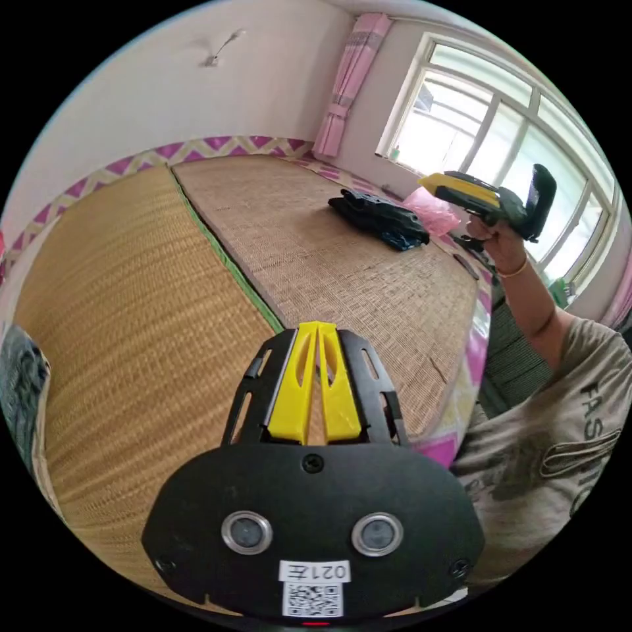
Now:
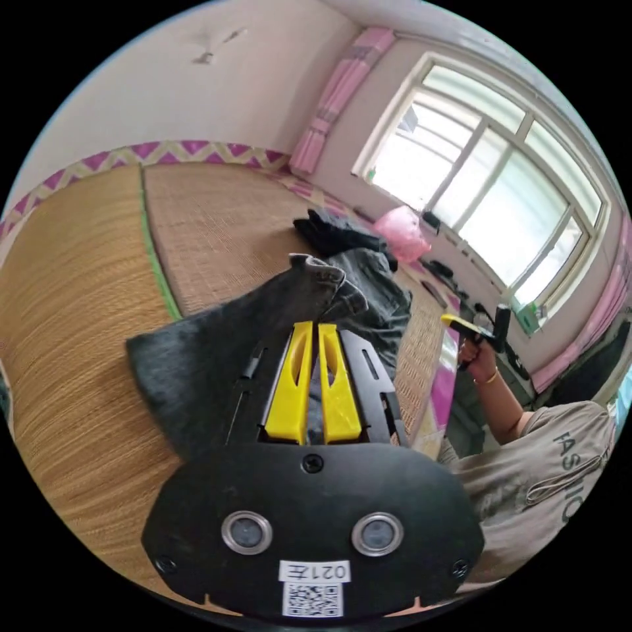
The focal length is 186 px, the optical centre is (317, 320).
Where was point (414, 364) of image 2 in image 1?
[448, 324]
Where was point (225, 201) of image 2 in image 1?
[261, 187]
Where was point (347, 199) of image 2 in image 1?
[374, 179]
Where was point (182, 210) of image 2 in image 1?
[224, 197]
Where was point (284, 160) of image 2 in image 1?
[307, 147]
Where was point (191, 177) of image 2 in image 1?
[222, 170]
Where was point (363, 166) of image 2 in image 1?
[387, 146]
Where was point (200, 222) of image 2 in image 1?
[244, 206]
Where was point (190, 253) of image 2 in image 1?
[242, 230]
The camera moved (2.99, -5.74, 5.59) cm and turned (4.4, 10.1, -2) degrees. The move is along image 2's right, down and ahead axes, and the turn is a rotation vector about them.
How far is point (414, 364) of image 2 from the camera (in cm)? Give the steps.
Same point in image 1: (448, 324)
Lens distortion: too large to triangulate
Estimated depth ~ 44.3 cm
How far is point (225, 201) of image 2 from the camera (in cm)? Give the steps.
Same point in image 1: (261, 187)
Lens distortion: too large to triangulate
Estimated depth ~ 60.7 cm
